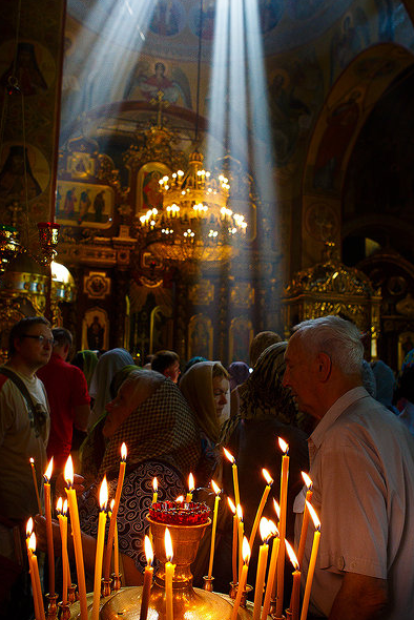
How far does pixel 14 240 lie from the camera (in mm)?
6235

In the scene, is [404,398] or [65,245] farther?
[65,245]

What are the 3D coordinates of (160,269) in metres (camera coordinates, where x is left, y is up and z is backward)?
(1.10, 0.95, -13.44)

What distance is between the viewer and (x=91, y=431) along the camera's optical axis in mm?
2512

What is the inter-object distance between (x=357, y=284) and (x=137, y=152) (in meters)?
5.97

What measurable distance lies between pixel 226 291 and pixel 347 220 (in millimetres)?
4471

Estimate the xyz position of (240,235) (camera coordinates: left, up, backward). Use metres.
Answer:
(-0.81, 1.81, -14.03)

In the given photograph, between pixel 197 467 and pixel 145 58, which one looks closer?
pixel 197 467

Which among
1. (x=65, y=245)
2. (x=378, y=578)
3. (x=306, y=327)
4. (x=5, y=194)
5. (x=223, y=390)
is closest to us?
(x=378, y=578)

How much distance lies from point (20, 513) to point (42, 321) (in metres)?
0.95

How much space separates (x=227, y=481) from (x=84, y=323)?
441 inches

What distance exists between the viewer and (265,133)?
1422 cm

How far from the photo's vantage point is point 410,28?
11.2 meters

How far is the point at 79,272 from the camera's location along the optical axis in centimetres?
1298

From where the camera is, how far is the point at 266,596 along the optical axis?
953 mm

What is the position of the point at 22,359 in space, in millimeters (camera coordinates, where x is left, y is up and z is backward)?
(953, -258, -2934)

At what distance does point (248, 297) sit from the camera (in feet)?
46.4

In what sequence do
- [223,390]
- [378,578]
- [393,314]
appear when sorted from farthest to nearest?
[393,314] > [223,390] > [378,578]

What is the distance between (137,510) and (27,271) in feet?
19.7

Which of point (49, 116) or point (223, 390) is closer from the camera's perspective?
point (223, 390)

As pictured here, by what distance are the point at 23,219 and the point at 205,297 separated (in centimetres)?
701

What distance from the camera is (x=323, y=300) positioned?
12616mm

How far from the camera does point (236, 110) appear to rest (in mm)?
14384
